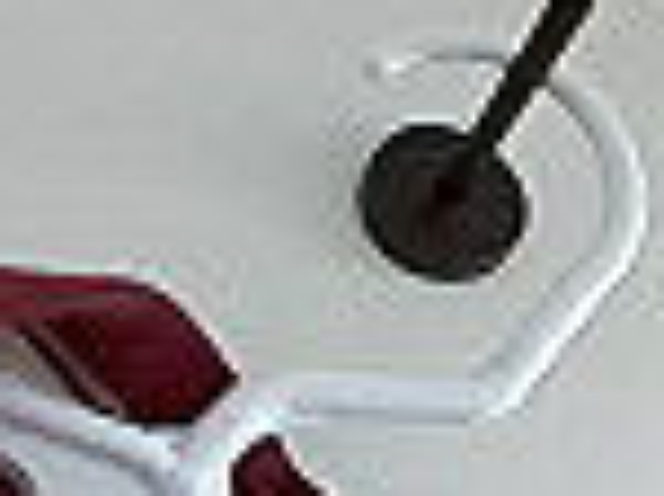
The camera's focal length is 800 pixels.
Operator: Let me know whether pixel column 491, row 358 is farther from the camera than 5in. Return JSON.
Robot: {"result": true}
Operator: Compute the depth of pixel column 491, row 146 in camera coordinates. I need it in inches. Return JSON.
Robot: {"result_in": 7.7}
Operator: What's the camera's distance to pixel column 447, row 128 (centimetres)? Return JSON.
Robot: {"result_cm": 22.3}
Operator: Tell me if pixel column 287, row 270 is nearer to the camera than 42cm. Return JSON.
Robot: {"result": true}
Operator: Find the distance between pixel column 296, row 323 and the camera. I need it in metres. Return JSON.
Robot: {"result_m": 0.189}
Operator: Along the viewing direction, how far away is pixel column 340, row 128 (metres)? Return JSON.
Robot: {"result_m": 0.223}
